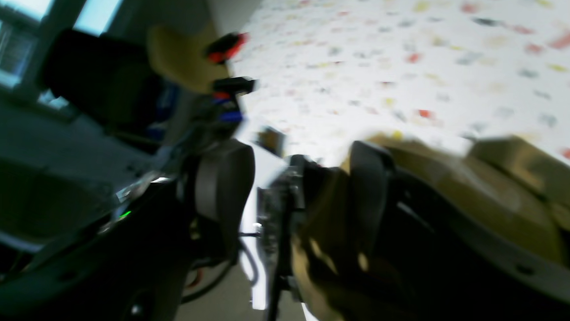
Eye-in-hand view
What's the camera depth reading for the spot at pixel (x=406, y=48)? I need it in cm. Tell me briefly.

The camera is 28.3 cm from the spot at pixel (x=406, y=48).

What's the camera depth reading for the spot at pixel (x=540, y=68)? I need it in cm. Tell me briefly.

The camera is 19.6 cm from the spot at pixel (x=540, y=68).

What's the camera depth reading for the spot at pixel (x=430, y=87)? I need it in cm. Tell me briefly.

The camera is 25.0 cm from the spot at pixel (x=430, y=87).

